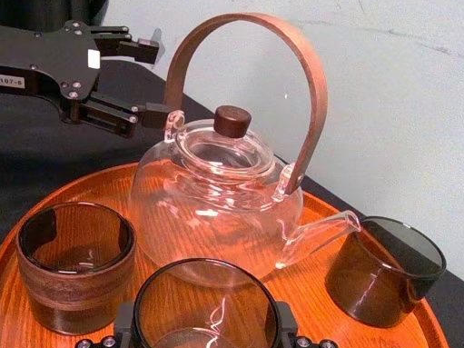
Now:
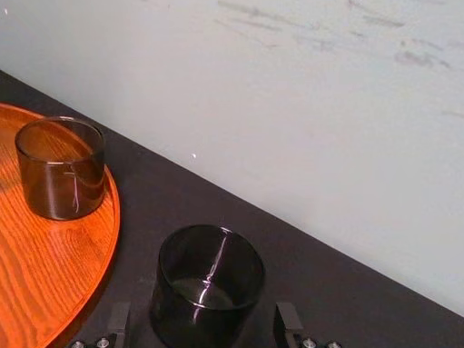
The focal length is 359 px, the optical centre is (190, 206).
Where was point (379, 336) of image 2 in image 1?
out of view
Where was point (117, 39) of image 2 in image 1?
[424, 140]
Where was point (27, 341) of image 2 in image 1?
out of view
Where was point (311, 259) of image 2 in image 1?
out of view
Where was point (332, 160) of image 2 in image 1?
out of view
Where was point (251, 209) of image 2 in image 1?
out of view
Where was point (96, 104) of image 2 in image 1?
[365, 195]
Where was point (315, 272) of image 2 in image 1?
out of view
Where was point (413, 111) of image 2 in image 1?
out of view
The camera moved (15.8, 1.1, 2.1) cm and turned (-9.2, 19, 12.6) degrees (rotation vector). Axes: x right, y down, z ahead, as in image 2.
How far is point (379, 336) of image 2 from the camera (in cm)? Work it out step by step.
Same point in image 1: out of view, so can't triangulate
Estimated depth ≈ 26.8 cm
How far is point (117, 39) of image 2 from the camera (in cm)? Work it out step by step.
Same point in image 1: (424, 140)
Lens distortion: small
Corrected for the turn = (424, 140) rotated by (9.2, -19, -12.6) degrees = (265, 58)
Parallax in x = 265 - 117 = 148 px
Pixels from centre = 265 - 190 = 75 px
Depth = (focal length × move right - pixels from centre × move ahead) / parallax = (359 × 15.8 - 75 × 2.1) / 148 = (5672.2 - 157.5) / 148 = 5514.7 / 148 = 37.3 cm
